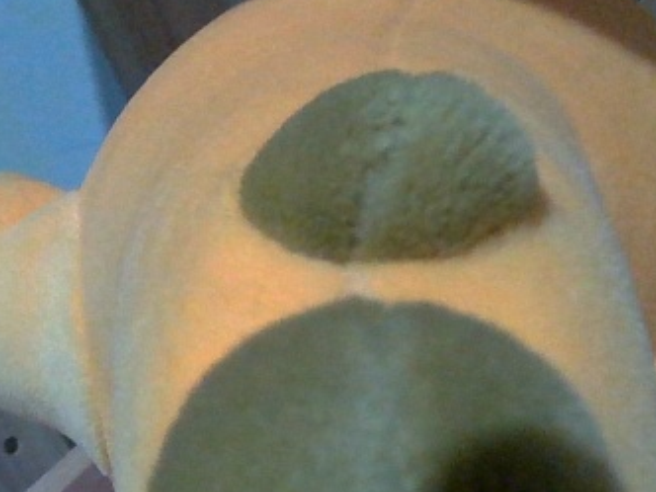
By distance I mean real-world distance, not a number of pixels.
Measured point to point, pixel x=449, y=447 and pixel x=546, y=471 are 0.9 cm apart.
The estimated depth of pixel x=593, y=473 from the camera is 6.7 cm.
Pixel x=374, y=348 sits 6.5 cm from the camera.
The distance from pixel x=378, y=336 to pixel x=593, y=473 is 2.2 cm.
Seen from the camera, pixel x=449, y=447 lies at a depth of 6.2 cm.
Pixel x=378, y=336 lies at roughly 6.5 cm from the camera.
